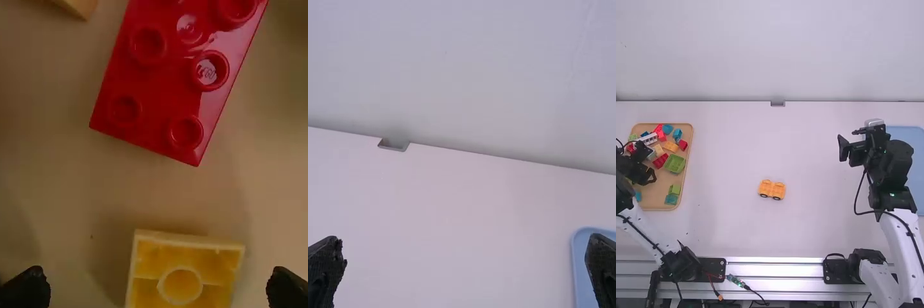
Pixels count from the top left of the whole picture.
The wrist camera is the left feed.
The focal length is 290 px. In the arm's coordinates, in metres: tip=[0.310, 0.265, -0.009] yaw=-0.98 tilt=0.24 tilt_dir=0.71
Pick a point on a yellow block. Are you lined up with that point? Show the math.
Yellow block: pixel (178, 294)
Going straight down, the gripper lands at: (156, 282)
Error right in the image: about 0.007 m
Error up in the image: about -0.001 m
Image right, in the arm's axes = (cos(yaw), sin(yaw)) = (cos(-0.98), sin(-0.98)) = (0.557, -0.830)
Image up, in the arm's axes = (-sin(yaw), cos(yaw)) = (0.830, 0.557)
Move = error right * image right + error up * image up = 0.007 * (0.557, -0.830) + (-0.001) * (0.830, 0.557) = (0.003, -0.006) m
Goal = tip + move = (0.310, 0.265) + (0.003, -0.006) = (0.313, 0.259) m
Length of the move = sqrt(0.003^2 + (-0.006)^2) = 0.007 m
Lined up (within 0.02 m)? 0.007 < 0.02, so yes
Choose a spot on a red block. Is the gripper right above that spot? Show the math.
Red block: pixel (178, 69)
Going straight down, the gripper lands at: (156, 282)
Error right in the image: about 0.007 m
Error up in the image: about 0.065 m
Image right, in the arm's axes = (cos(yaw), sin(yaw)) = (cos(-0.98), sin(-0.98)) = (0.557, -0.830)
Image up, in the arm's axes = (-sin(yaw), cos(yaw)) = (0.830, 0.557)
Move = error right * image right + error up * image up = 0.007 * (0.557, -0.830) + 0.065 * (0.830, 0.557) = (0.058, 0.030) m
Goal = tip + move = (0.310, 0.265) + (0.058, 0.030) = (0.368, 0.295) m
Length of the move = sqrt(0.058^2 + 0.030^2) = 0.065 m
Lined up (within 0.02 m)? 0.065 >= 0.02, so no
